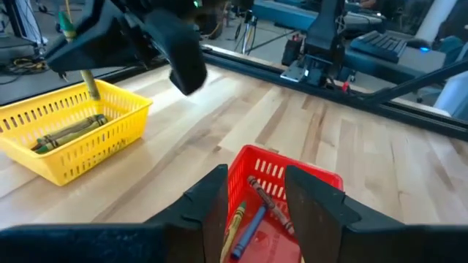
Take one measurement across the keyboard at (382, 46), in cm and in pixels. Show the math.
Real size: about 16.1 cm
Edges: (356, 38), (402, 52)
Size in pixels = sqrt((402 - 356)^2 + (52 - 38)^2) = 48 px
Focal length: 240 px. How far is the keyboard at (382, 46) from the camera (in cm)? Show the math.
Depth = focal length * real size / size in pixels = 240 * 16.1 / 48 = 80.5 cm
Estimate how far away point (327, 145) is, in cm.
40.8
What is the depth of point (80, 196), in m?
0.250
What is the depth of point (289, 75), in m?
0.613
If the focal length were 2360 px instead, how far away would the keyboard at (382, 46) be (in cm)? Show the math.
Depth = focal length * real size / size in pixels = 2360 * 16.1 / 48 = 791.6 cm
